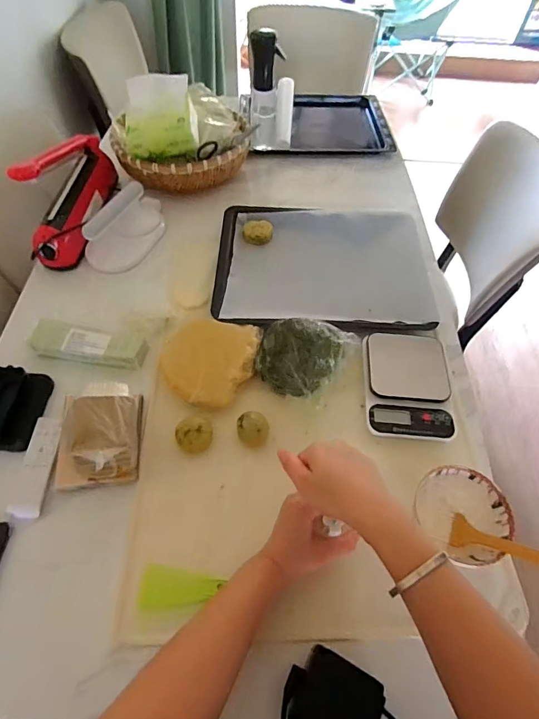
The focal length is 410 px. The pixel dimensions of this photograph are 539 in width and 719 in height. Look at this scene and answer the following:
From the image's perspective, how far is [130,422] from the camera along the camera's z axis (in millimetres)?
524

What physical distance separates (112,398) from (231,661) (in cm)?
32.1

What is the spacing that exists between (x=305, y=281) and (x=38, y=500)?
1.871 ft

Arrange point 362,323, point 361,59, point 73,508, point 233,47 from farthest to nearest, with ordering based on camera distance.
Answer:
point 233,47 → point 361,59 → point 362,323 → point 73,508

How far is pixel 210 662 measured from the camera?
1.165 ft

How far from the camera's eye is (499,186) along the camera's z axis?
3.287 ft

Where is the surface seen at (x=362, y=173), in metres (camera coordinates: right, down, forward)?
(0.223, -0.446, 0.974)

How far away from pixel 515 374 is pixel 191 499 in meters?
1.46

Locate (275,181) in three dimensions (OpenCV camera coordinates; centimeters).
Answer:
(1.6, -44.7, 102.2)

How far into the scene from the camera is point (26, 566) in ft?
1.64

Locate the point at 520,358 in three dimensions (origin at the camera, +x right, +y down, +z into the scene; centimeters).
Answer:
(98.1, -0.5, 158.1)

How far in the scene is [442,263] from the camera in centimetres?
124.3

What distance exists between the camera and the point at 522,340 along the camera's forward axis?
1.71 m

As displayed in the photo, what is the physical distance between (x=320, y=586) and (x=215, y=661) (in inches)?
6.66

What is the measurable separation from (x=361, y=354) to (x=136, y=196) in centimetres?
52.3

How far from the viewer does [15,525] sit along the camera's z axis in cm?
51.7

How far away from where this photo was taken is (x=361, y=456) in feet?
1.41

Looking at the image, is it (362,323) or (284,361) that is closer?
(284,361)

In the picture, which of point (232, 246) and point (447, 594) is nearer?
point (447, 594)

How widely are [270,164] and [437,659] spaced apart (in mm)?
1017

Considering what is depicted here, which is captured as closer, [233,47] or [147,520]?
[147,520]

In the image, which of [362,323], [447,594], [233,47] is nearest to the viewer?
[447,594]

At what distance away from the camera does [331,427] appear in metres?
0.61
